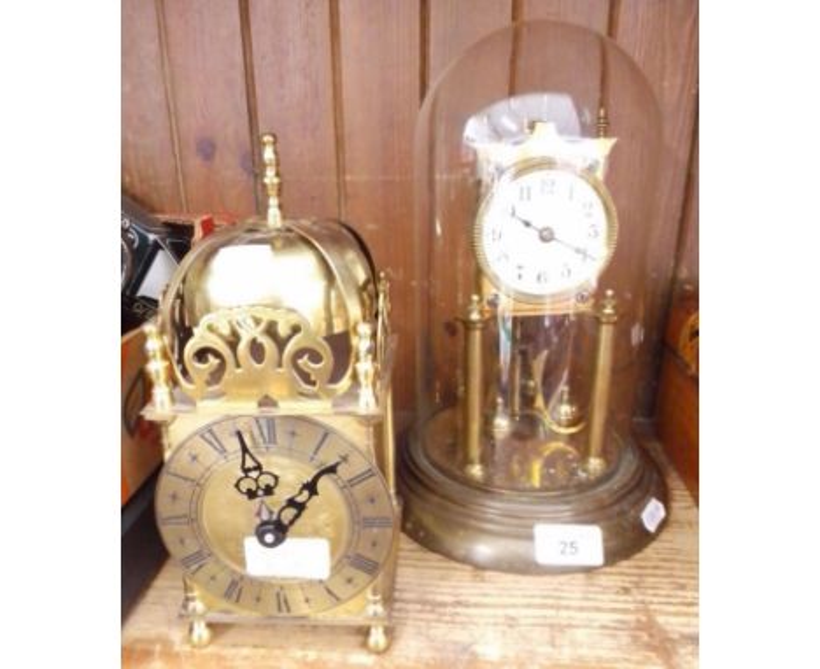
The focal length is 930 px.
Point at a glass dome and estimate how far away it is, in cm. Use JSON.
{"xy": [528, 263], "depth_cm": 49.0}
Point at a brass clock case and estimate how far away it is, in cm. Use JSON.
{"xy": [279, 426], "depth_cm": 41.2}
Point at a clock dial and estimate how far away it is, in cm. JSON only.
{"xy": [279, 522], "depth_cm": 42.2}
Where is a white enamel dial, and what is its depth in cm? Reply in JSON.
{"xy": [545, 232], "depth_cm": 48.3}
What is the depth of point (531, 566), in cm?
48.5
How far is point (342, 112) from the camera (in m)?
0.56
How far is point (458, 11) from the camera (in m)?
0.54
